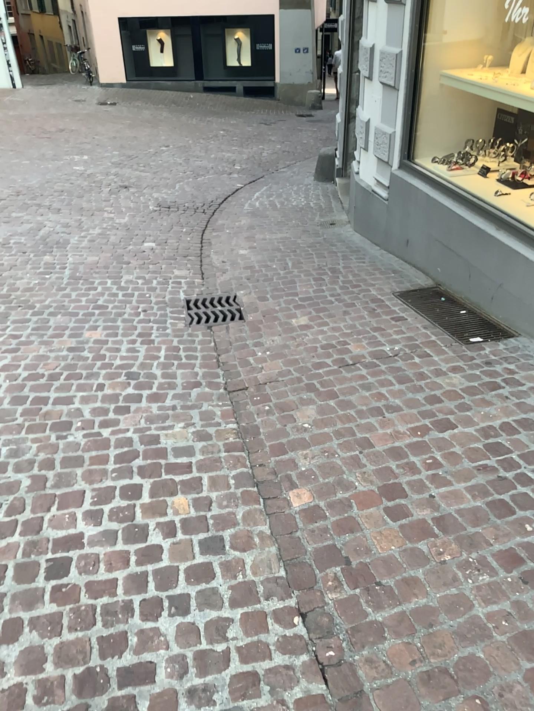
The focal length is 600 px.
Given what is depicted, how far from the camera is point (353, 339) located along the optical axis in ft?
11.5

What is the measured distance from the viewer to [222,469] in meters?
2.45

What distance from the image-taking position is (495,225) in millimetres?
3604

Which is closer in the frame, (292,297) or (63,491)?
(63,491)

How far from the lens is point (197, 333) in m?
3.69

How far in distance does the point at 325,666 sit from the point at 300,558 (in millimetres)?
395

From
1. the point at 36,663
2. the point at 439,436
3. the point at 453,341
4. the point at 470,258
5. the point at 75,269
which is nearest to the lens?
the point at 36,663

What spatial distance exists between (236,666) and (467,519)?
951 millimetres

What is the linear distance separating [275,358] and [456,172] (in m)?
2.29

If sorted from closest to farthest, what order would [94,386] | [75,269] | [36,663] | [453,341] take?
[36,663] → [94,386] → [453,341] → [75,269]

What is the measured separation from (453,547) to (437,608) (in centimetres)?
26

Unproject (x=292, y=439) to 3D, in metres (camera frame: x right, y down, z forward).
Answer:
(0.12, 0.40, 2.64)

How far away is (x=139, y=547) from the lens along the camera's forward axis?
204cm

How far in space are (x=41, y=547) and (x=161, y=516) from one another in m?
0.41

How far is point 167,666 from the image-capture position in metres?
1.65

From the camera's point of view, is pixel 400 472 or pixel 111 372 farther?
pixel 111 372

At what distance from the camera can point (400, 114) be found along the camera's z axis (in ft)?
14.4

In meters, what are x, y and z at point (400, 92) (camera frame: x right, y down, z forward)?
(0.98, -1.86, 4.32)

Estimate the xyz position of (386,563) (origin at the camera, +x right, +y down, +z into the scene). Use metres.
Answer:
(0.40, 0.71, 1.96)

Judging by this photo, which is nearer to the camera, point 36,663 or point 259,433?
point 36,663

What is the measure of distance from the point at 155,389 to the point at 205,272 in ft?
5.85

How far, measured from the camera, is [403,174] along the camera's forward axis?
4480 millimetres

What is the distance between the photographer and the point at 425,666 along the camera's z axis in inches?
64.4
